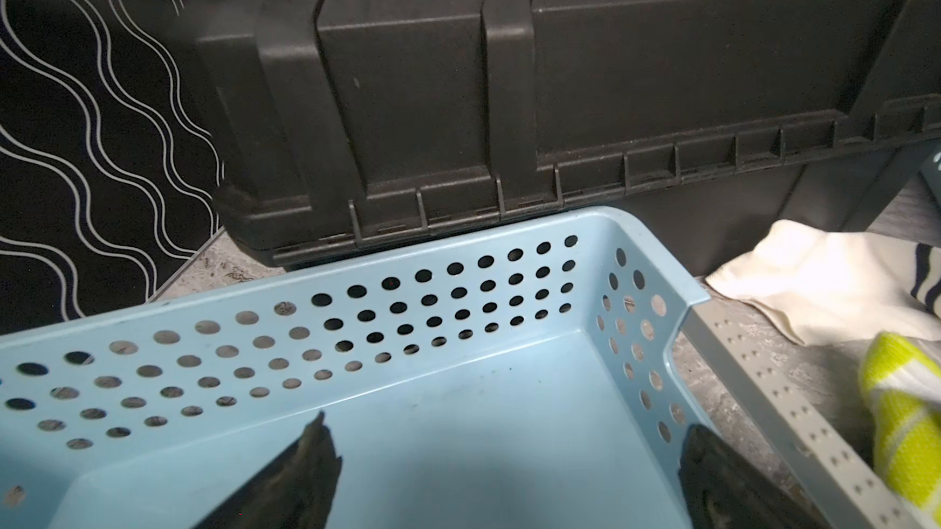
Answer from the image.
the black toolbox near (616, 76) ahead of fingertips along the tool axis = 9.1 cm
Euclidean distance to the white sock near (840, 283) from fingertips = 26.2 cm
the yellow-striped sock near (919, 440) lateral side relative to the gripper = right
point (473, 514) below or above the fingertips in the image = below
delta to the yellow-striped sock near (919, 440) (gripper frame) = right: 16.7 cm, down: 4.7 cm and forward: 3.5 cm
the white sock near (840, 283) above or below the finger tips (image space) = above
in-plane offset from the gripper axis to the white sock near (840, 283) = right: 21.8 cm and down: 4.2 cm
